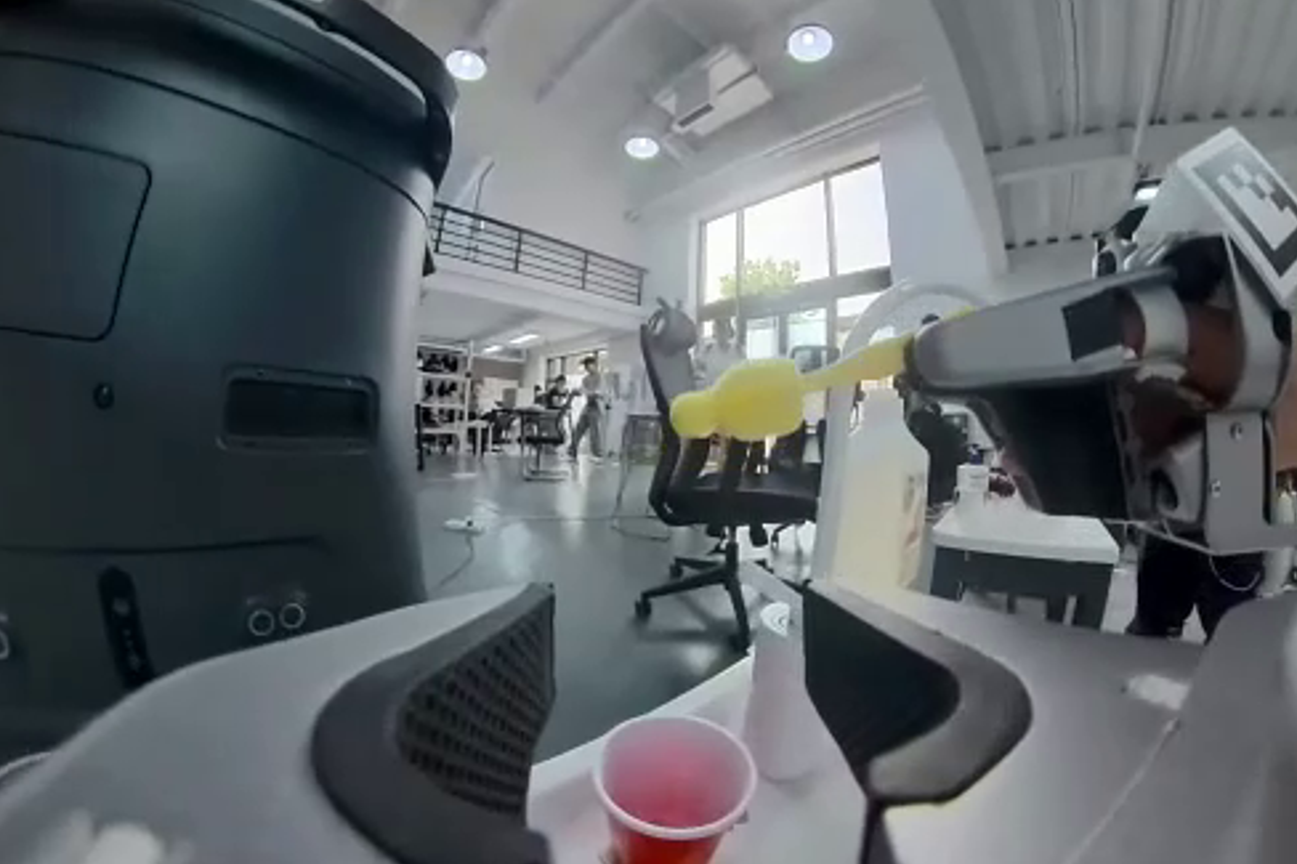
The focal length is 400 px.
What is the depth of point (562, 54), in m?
4.264
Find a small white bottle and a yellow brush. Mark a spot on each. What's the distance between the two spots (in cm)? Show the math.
Small white bottle: at (883, 511), depth ≈ 27.1 cm
Yellow brush: at (753, 402), depth ≈ 15.9 cm
Difference in the image plane ≈ 15.1 cm
Depth difference = 27.1 − 15.9 = 11.2 cm
Distance = √(difference in the image plane² + depth difference²) = √(15.1² + 11.2²) = 18.8 cm
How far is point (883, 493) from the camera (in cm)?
27.1
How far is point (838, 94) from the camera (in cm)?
405.6
